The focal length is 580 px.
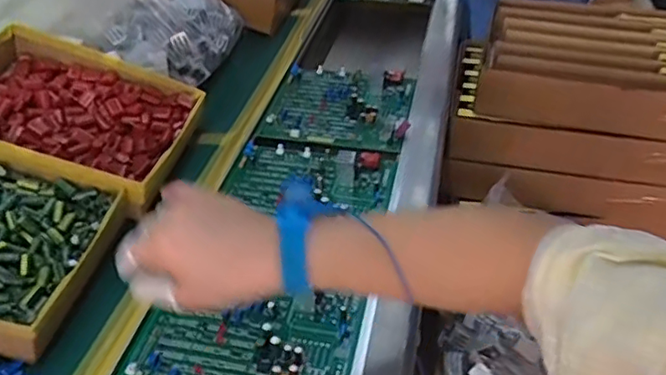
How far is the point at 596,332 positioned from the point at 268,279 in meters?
0.198

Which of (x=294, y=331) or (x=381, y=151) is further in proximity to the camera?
(x=381, y=151)

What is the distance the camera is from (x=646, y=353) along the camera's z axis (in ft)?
0.954

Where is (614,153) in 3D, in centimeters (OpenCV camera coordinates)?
(37.1, -4.5, 77.1)

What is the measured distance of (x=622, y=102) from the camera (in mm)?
715

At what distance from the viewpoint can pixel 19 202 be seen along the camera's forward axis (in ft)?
1.814

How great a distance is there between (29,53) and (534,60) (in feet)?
2.074

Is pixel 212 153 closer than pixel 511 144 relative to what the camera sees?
Yes

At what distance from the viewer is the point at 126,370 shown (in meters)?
0.478

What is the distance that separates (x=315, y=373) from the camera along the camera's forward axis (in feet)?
1.568

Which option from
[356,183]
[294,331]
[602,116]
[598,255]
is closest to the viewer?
[598,255]

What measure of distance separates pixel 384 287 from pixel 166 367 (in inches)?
8.06

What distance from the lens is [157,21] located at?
0.726m

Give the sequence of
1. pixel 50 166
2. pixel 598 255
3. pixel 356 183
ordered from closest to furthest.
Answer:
pixel 598 255, pixel 50 166, pixel 356 183

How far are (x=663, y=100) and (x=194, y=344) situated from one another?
2.005ft

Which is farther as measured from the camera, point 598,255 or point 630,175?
point 630,175

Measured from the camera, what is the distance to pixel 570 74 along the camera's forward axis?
730mm

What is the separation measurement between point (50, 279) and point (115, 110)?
23.9 centimetres

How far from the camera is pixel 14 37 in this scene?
0.691m

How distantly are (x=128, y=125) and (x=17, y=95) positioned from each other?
118 millimetres

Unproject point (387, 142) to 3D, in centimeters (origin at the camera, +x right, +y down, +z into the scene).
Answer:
(6.7, -5.5, 71.2)

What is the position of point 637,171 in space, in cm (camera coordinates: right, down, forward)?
(40.6, -2.2, 77.9)

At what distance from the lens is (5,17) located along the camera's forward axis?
0.817 m
